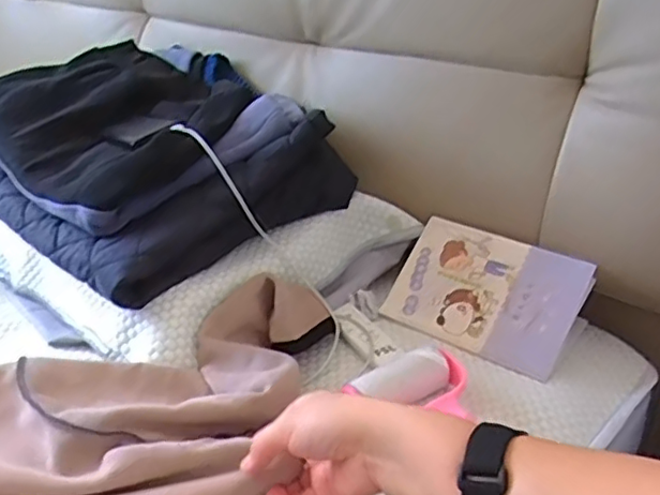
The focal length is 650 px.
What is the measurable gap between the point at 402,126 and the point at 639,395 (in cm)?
44.5

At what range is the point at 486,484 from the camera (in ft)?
1.167

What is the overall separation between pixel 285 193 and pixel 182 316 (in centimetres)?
18.6

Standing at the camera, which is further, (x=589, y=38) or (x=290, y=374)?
(x=589, y=38)

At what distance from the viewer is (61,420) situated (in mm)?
508

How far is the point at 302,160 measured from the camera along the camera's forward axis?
726mm

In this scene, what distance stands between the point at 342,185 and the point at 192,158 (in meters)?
0.182

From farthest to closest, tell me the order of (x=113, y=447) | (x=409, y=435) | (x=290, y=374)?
(x=290, y=374), (x=113, y=447), (x=409, y=435)

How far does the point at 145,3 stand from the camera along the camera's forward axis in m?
1.133

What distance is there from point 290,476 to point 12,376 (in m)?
0.265

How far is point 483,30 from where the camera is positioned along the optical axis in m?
0.849

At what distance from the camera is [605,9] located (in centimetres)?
66.1

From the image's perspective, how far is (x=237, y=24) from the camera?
1.013 metres

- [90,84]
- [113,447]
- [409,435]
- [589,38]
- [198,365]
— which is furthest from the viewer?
[90,84]

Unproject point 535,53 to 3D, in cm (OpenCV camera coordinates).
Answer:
(24.6, -23.3, 78.2)

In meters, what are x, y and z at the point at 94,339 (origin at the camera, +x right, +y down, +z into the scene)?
(-0.244, 0.095, 0.680)

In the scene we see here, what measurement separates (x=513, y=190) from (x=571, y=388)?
0.267 meters

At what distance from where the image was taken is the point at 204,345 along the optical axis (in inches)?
24.87

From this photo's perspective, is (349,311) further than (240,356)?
Yes

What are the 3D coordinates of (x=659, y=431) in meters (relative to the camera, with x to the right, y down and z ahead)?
(0.410, 0.229, 0.813)

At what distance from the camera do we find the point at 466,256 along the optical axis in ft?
2.510

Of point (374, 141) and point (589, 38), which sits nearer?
point (589, 38)

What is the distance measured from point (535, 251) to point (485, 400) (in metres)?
0.189
